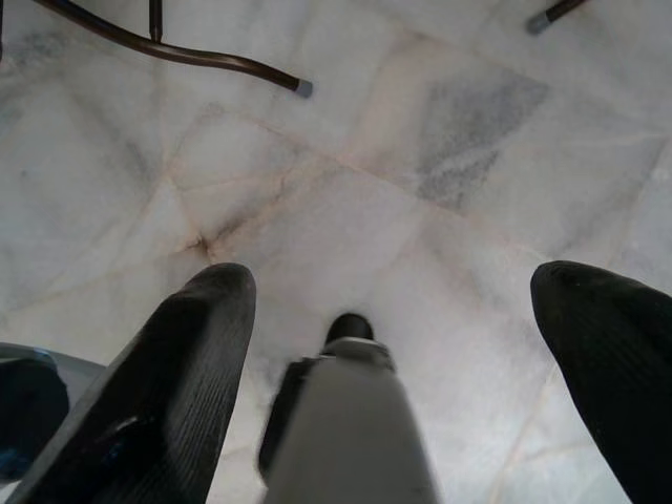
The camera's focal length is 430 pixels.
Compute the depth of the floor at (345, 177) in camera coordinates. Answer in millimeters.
about 676 millimeters
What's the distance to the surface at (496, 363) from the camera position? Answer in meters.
about 0.616 meters
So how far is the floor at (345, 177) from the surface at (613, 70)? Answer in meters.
about 0.443 meters
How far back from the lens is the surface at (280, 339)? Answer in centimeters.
about 65.2 centimeters
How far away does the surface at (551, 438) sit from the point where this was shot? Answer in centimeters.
about 59.8 centimeters
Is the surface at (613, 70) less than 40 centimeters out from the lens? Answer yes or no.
no
